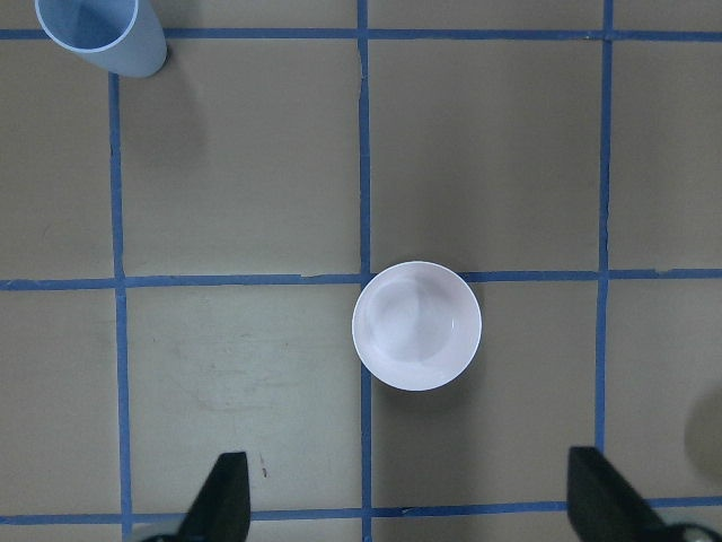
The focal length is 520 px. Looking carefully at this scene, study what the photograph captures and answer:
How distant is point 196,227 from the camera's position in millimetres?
511

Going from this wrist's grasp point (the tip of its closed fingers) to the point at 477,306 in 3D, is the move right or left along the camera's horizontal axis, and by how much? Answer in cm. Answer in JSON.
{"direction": "right", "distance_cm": 9.2}

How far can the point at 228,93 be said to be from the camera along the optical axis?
0.506 m

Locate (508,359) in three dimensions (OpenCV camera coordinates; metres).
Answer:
(0.146, 0.087, 0.529)

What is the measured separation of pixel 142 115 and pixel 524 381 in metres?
0.458

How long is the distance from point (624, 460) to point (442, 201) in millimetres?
326

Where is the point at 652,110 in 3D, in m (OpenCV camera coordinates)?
(0.289, -0.163, 0.522)

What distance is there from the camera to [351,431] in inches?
20.75

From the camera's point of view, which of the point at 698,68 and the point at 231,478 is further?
the point at 698,68

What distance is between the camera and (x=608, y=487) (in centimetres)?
12.2

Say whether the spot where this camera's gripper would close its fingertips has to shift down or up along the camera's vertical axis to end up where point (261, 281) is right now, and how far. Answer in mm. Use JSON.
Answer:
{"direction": "up", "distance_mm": 49}

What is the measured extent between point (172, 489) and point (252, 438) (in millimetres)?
95

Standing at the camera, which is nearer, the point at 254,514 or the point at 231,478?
the point at 231,478

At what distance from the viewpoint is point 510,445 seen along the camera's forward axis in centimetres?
53.4

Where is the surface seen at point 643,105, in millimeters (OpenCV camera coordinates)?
(279, -167, 522)

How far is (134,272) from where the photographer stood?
51.0 cm

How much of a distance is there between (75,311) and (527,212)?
456 millimetres

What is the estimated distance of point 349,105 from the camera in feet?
1.676

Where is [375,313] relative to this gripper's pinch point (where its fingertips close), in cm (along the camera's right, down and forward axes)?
(-0.1, -1.8, 35.8)

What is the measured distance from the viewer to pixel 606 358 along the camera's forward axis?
53.3 centimetres

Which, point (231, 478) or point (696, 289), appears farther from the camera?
point (696, 289)

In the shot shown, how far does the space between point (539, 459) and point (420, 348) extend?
0.557ft

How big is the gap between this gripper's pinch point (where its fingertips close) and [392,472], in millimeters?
398

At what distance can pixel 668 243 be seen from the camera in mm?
529

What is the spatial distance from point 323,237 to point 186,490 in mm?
288
